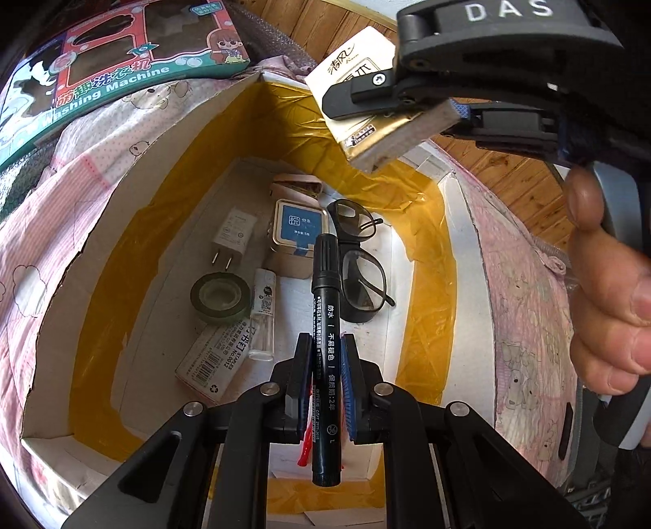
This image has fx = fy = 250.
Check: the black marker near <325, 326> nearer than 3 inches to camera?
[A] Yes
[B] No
[B]
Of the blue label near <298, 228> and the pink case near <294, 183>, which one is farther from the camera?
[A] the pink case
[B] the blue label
[A]
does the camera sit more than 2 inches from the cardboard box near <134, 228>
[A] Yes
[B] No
[A]
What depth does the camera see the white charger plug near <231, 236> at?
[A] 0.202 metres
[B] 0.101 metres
[A]
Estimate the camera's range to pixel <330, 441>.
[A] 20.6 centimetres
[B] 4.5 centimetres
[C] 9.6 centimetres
[C]
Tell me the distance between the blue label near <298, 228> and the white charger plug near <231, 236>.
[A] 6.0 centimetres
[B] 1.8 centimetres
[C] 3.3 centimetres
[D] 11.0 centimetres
[A]
